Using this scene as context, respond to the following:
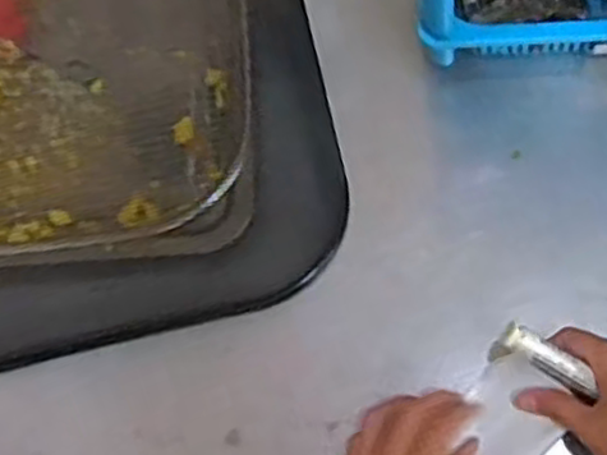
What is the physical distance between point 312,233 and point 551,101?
0.188 m

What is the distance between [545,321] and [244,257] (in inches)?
7.88

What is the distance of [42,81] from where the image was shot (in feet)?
2.113

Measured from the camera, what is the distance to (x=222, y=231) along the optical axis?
57.7 centimetres

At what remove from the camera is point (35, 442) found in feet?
1.860

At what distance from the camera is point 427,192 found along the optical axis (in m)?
0.570

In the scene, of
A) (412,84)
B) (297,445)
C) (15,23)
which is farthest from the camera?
(15,23)

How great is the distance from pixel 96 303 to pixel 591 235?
323mm

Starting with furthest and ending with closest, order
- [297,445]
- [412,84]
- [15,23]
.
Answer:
[15,23] → [412,84] → [297,445]

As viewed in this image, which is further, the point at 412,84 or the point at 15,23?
the point at 15,23

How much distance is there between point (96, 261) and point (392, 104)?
22.1cm

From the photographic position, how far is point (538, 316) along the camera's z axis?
20.75 inches

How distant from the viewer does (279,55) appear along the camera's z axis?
612 millimetres

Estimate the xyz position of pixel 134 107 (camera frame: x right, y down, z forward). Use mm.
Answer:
(-114, -82, 625)

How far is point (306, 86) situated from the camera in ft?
1.975

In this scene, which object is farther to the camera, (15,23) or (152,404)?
(15,23)

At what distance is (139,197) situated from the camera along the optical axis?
58.9cm

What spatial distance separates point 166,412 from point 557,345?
24.9 cm

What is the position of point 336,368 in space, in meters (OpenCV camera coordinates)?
(0.023, 0.090, 0.545)

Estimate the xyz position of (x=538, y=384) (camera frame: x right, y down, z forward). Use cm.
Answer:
(14.3, 9.5, 50.2)

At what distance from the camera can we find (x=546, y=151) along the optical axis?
1.857 ft

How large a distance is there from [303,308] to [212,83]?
16.6 cm
